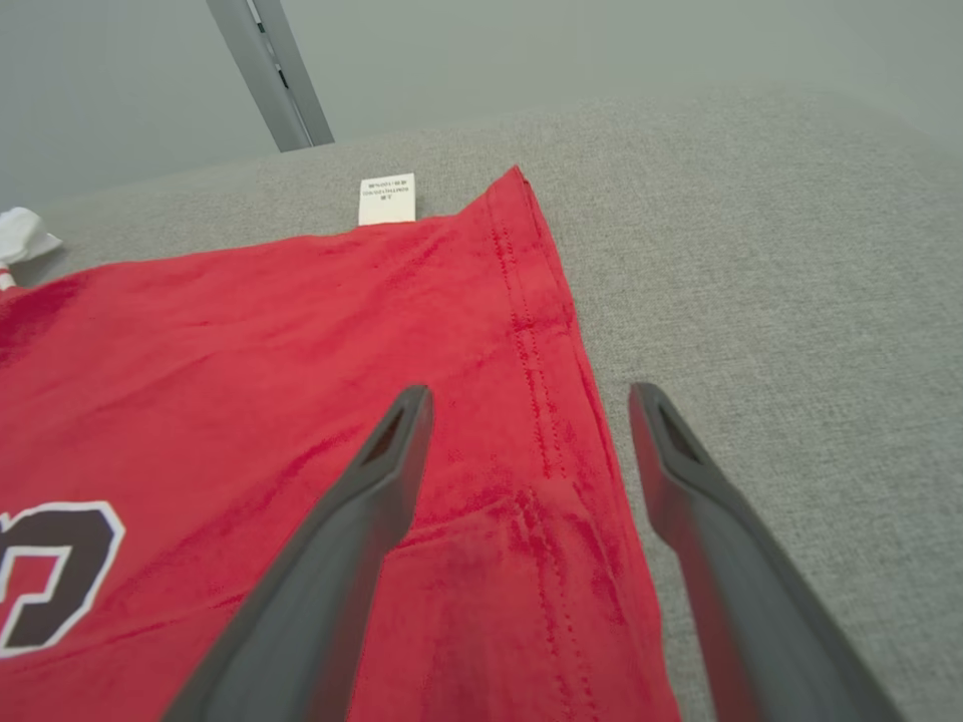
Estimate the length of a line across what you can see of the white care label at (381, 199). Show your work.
Actual size ≈ 2.7 cm
Edges: (360, 201), (414, 196)
Size in the image = sqrt((414 - 360)^2 + (201 - 196)^2) = 54 px
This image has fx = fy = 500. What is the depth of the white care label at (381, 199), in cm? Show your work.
Depth = focal length * actual size / size in the image = 500 * 2.7 / 54 = 25.0 cm
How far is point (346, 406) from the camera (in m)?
0.16
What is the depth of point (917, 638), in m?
0.11
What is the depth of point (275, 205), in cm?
27.3
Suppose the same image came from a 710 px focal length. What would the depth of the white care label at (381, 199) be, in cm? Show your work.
Depth = focal length * actual size / size in the image = 710 * 2.7 / 54 = 35.5 cm
